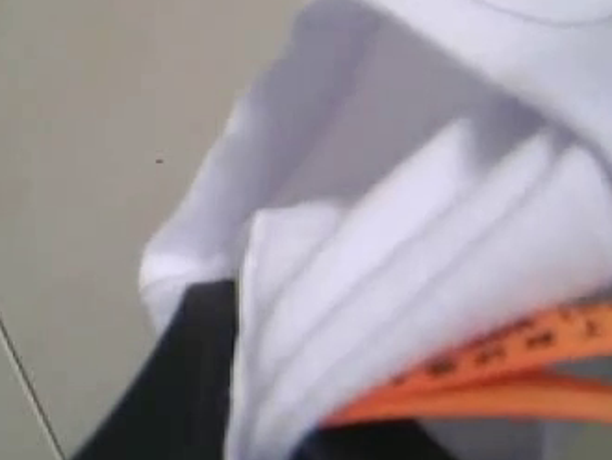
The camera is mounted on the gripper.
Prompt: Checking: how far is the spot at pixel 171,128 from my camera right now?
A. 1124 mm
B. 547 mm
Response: B

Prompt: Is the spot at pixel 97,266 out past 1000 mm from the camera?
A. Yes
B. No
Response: B

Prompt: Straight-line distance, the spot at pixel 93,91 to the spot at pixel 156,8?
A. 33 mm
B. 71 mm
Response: B

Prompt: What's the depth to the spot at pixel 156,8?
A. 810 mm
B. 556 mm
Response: B

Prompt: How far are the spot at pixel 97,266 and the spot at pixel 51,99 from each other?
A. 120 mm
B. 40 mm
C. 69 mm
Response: A

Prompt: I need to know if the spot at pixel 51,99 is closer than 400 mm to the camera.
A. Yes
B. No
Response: B

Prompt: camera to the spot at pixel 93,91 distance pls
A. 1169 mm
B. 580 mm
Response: B

